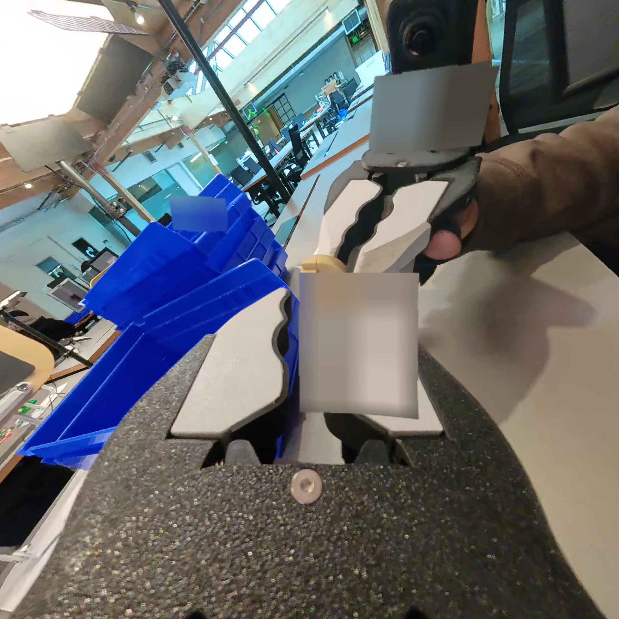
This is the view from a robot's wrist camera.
How far is the spot at pixel 533,598 from where the picture was taken?
[1] 5.7 inches
[2] 3.6 inches
[3] 1.5 inches
[4] 2.3 inches
[3] 1.5 inches
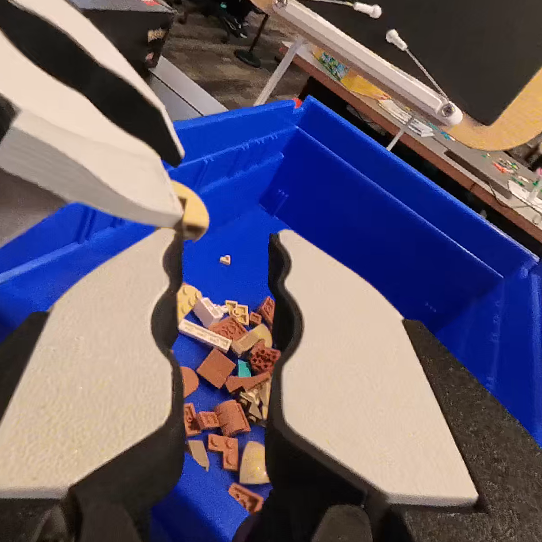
How far is the spot at pixel 288,74 from where the picture was taken?
[1] 21.4 inches
[2] 156.4 inches
[3] 80.6 inches
[4] 41.5 inches
[2] 156.4 inches
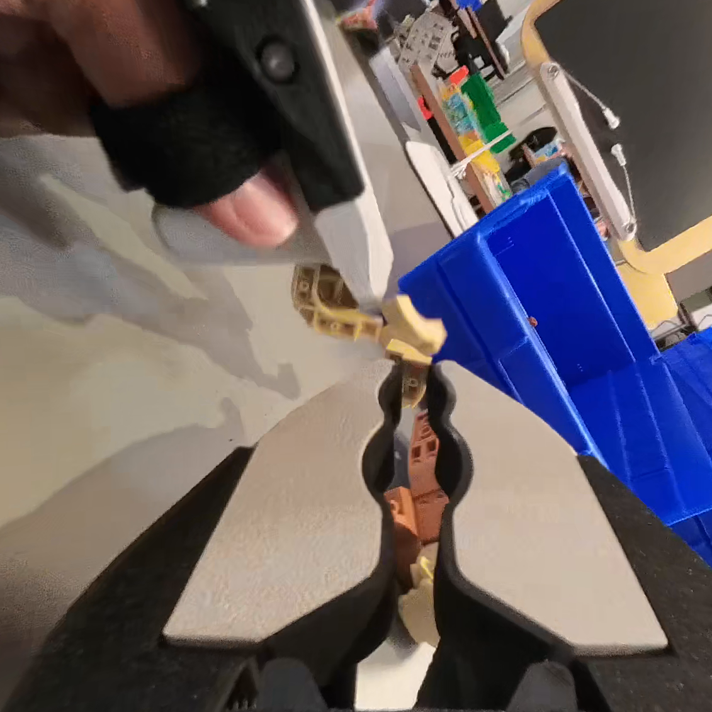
How far is the spot at pixel 97,165 from where the picture was taken?
[1] 16.4 inches
[2] 7.6 inches
[2] 7.6 inches
